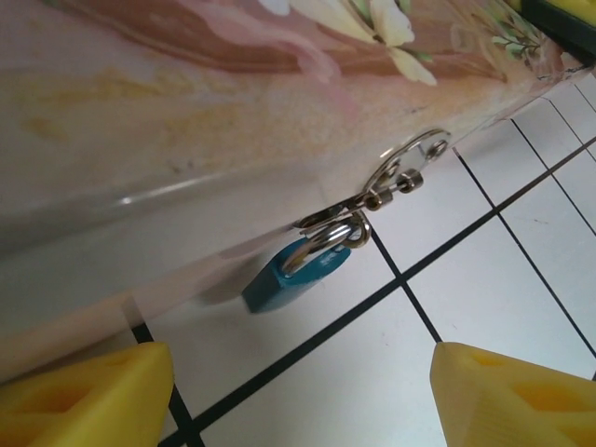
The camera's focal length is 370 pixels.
How far does the camera sit from the pink tin seen at 186,112? 0.036 m
Taking 0.08 m as the threshold, is the white-tiled desk seen at 485,290 beyond it from the camera? Answer yes or no. Yes
In three-dimensional space, how far apart are the surface at 580,99 and the padlock seen at 299,274? 0.455 m
camera distance: the surface at 402,58 less than the padlock seen at 299,274? Answer yes or no. Yes
What is the depth value of the surface at 350,393? 0.124 m
In the actual world, the white-tiled desk seen at 485,290 is how far from the pink tin seen at 186,112? 0.183 m
Depth of the surface at 453,234 from the viewer? 0.187 m
